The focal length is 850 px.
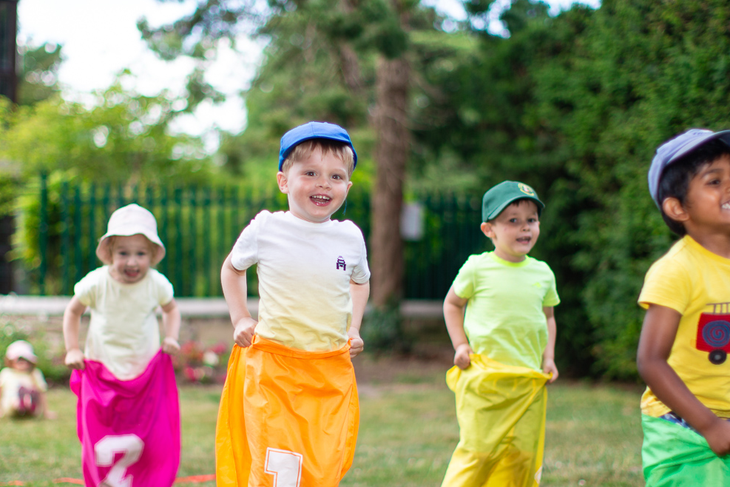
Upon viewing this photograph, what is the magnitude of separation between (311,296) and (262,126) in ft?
44.2

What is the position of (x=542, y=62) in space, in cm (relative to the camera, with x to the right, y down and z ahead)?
(224, -228, 1097)

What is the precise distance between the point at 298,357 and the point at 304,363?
31 mm

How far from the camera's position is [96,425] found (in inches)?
174

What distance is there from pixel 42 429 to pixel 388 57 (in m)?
6.46

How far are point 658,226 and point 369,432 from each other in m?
3.71

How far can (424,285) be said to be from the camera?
1388 cm

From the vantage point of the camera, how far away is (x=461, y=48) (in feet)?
46.8

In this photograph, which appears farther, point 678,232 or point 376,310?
point 376,310

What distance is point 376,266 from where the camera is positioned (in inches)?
497

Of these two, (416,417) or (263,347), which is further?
(416,417)

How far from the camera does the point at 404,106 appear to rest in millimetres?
12805

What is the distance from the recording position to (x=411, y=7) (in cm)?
1215

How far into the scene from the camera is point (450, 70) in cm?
1384

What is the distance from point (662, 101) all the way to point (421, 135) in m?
5.31

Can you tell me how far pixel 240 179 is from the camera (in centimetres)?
2252

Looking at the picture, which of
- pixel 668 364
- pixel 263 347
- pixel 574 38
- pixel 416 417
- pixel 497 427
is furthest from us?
pixel 574 38

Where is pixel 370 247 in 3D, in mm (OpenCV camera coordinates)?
(87, 67, 13127)

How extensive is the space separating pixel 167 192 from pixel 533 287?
8.65 meters

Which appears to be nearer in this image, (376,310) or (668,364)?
(668,364)

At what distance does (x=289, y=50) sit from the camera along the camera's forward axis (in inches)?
598

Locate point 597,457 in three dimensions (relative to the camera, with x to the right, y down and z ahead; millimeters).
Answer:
(1753, 1614, 6406)

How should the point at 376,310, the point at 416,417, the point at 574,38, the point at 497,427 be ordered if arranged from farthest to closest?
1. the point at 376,310
2. the point at 574,38
3. the point at 416,417
4. the point at 497,427
